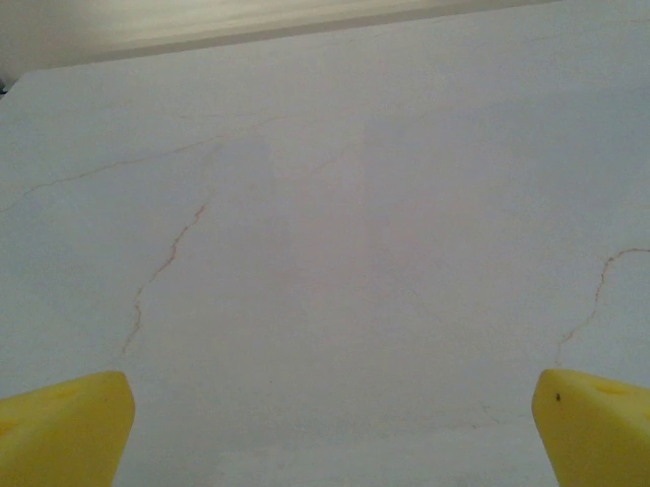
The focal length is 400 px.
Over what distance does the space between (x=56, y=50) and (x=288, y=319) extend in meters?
0.404

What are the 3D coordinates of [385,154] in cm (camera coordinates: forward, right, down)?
(24.9, 3.7, -5.5)

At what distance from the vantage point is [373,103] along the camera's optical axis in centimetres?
28.8

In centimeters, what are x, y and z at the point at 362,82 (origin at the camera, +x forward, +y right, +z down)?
(31.1, 2.8, -12.5)

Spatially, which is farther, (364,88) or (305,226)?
(364,88)

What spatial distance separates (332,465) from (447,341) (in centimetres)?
6.6

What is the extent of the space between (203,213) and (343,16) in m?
0.278

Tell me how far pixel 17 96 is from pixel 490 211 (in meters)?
0.408

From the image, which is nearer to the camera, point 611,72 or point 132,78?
point 611,72

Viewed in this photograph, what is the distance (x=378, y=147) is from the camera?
0.254 metres

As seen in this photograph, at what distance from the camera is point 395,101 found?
0.288 metres

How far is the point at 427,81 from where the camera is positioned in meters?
0.302

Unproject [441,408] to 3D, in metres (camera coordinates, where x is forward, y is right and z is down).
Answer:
(0.147, 0.043, 0.061)

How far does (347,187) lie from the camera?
232 mm

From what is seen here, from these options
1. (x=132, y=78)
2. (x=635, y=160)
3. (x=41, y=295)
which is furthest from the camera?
(x=132, y=78)

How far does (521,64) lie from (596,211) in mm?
160

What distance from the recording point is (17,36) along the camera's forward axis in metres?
0.385

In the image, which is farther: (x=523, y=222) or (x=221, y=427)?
(x=523, y=222)

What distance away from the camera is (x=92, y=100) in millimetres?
337

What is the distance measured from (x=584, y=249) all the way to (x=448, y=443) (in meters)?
0.115

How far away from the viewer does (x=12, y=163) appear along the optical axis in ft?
0.935

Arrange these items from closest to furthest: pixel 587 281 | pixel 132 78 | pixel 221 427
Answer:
pixel 221 427
pixel 587 281
pixel 132 78

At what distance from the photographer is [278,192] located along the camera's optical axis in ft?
0.773
